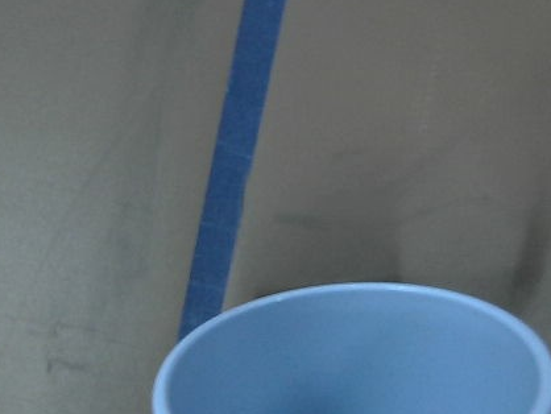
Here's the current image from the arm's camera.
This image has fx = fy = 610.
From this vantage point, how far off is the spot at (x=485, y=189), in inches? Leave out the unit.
6.2

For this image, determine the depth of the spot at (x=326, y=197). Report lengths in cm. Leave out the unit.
15.8

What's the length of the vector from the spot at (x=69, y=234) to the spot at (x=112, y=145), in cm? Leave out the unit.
2.6

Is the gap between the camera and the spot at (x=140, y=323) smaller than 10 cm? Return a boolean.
false

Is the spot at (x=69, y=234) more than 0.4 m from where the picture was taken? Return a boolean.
false

